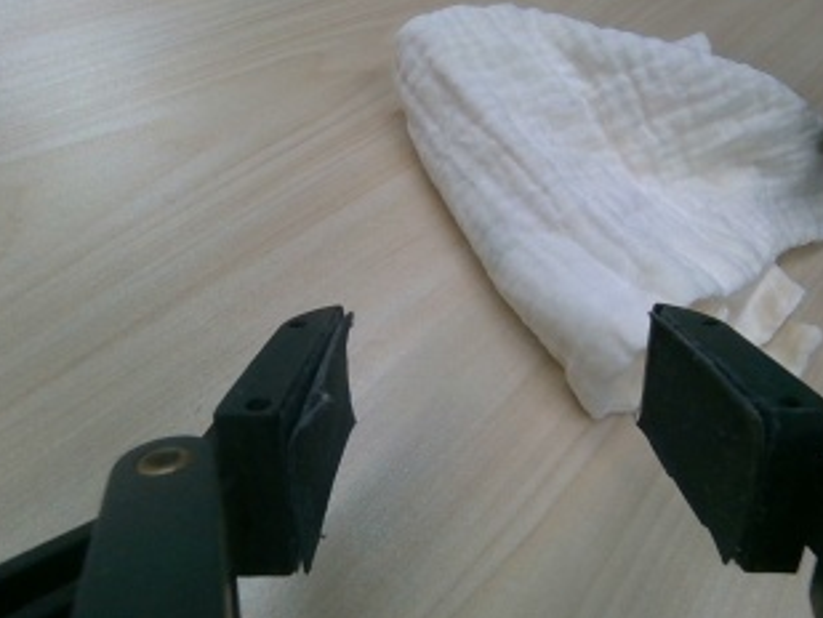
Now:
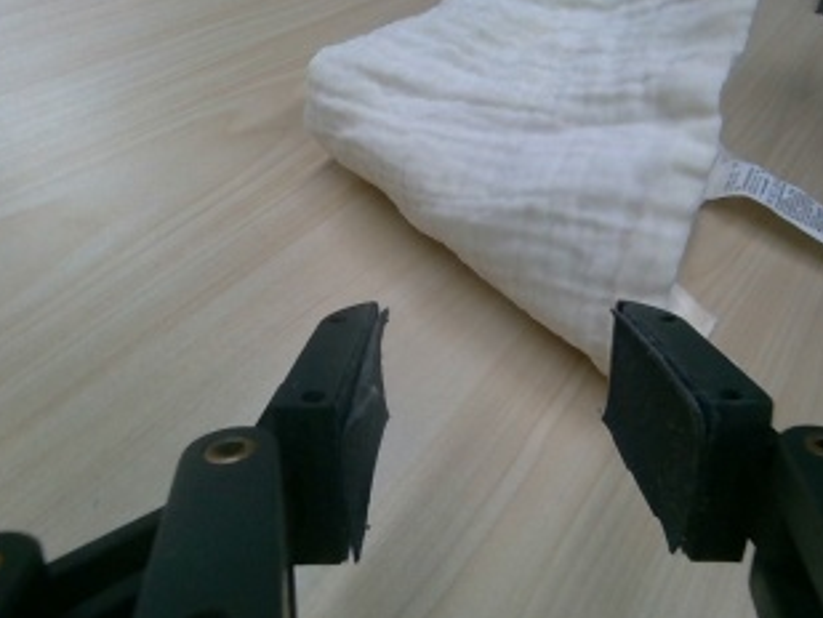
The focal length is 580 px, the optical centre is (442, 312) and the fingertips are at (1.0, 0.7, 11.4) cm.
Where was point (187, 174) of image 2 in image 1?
[273, 111]
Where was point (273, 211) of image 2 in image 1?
[342, 163]
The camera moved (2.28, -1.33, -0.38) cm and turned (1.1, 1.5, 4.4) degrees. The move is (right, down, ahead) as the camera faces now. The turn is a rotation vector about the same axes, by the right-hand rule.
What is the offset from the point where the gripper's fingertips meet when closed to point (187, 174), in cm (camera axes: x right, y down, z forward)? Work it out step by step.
Match in image 1: (273, 111)
Lens distortion: small
With the camera's turn undone = (273, 111) rotated by (-1.1, -1.5, -4.4) degrees = (243, 136)
Parallax in x = 243 - 187 = 56 px
Pixels from centre = 243 - 442 = -199 px
Depth = (focal length × move right - pixels from centre × move ahead) / parallax = (580 × 2.28 - (-199) × (-0.38)) / 56 = (1322.4 - 75.62) / 56 = 1246.78 / 56 = 22.3 cm
Right of the camera = (x - centre x) × depth / focal length = (187 - 442) × 22.3 / 580 = -9.8 cm
Down from the camera = (y - centre y) × depth / focal length = (174 - 312) × 22.3 / 580 = -5.3 cm
Offset = (right, down, depth) - fingertips = (-9.8, -5.3, 22.3) - (1.0, 0.7, 11.4) = (-10.8, -6.0, 10.9) cm
If I closed now, would that point be between the fingertips? no
